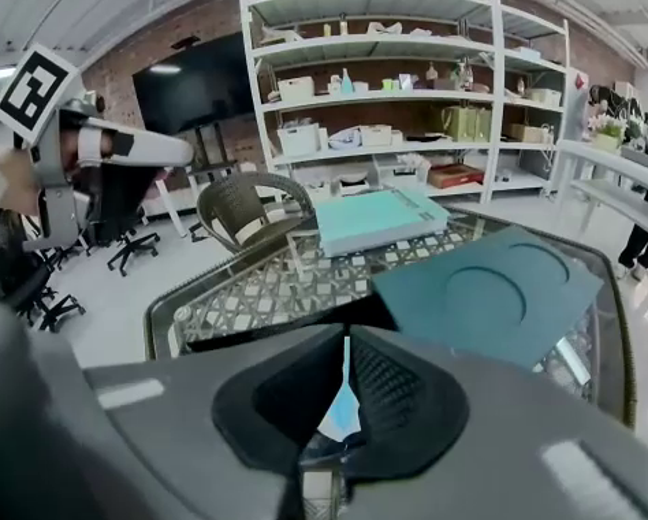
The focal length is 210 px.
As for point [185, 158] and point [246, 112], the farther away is point [246, 112].
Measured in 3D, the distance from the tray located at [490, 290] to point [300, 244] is 340 mm.
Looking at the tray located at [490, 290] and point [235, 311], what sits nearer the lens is the tray located at [490, 290].
